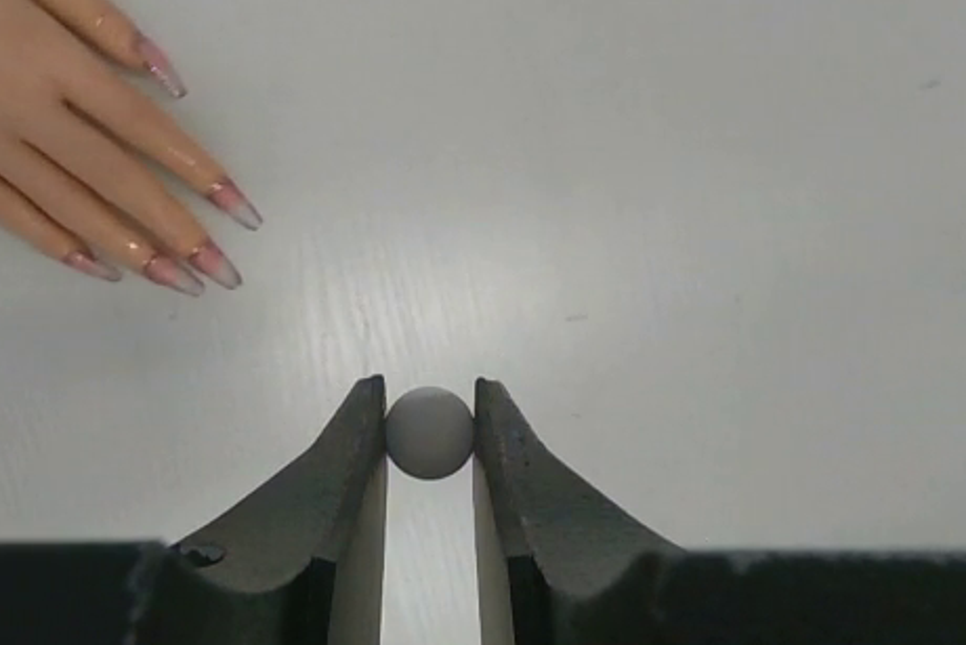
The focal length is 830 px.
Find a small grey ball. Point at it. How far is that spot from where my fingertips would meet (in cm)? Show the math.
Where the fingertips would meet: at (431, 398), depth ≈ 14.9 cm
Small grey ball: at (429, 425), depth ≈ 12.9 cm
Forward = object depth - fingertip depth = 12.9 - 14.9 = -2.0 cm
Right of the fingertips ≈ 0.0 cm
Down from the fingertips ≈ 0.2 cm
Total distance = sqrt(forward^2 + right^2 + down^2) = sqrt((-2.0)^2 + 0.0^2 + 0.2^2) = 2.0 cm
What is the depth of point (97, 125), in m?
0.295
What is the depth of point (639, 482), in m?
0.378
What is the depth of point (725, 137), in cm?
38.7
